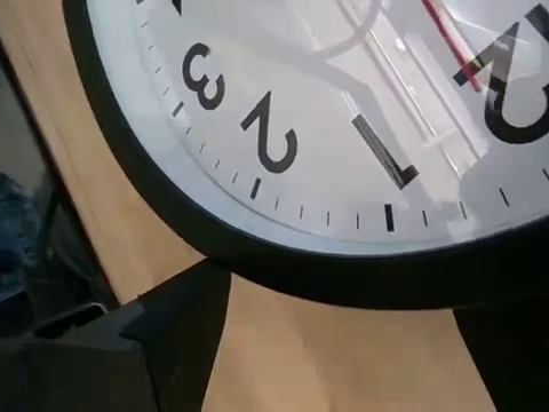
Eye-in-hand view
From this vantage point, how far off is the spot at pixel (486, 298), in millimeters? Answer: 68 mm.
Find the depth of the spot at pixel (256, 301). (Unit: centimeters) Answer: 17.6 cm.
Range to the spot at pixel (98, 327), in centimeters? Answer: 6.8 cm.
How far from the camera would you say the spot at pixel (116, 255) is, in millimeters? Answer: 258 mm.
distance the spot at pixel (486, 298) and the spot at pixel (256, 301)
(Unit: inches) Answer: 4.8 in.
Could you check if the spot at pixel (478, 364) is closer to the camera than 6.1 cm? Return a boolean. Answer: False
